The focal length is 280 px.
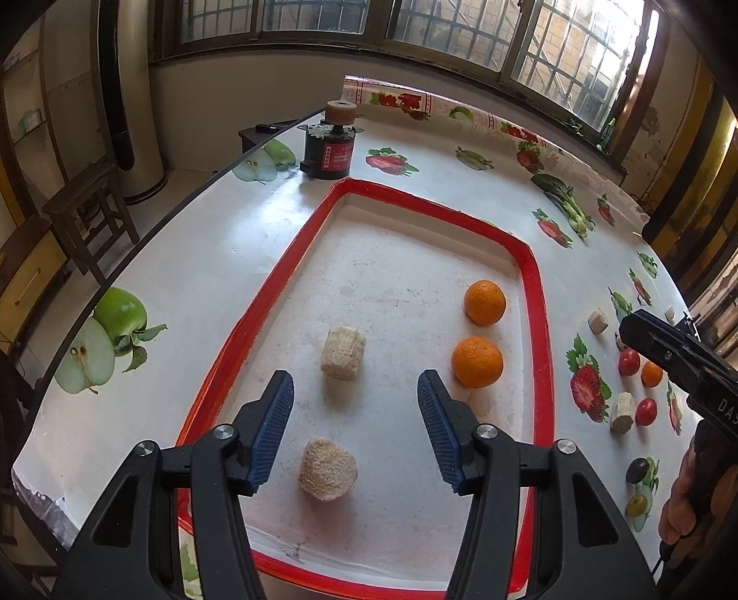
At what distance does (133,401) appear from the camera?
0.134 metres

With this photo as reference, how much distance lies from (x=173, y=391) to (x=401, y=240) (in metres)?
0.224

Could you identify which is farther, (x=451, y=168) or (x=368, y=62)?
(x=368, y=62)

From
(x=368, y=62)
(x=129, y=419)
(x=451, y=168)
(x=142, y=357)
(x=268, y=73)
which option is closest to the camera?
(x=129, y=419)

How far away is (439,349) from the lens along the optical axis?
196 millimetres

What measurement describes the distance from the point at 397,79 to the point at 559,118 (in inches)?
31.79

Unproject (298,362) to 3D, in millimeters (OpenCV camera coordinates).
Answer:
(-35, 37, 175)

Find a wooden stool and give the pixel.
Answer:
(87, 217)

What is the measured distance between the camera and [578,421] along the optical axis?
17.3 centimetres

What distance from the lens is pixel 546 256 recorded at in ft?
0.984

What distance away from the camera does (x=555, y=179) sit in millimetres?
430

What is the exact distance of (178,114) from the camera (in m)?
1.243

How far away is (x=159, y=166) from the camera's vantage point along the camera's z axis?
1397 millimetres

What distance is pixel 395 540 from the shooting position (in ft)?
0.382

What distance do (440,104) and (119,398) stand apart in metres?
0.586

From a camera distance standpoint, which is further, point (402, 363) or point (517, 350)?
point (517, 350)

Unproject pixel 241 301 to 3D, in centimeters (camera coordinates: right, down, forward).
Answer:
(-8.1, -0.1, 19.5)

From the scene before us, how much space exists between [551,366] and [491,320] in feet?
0.200
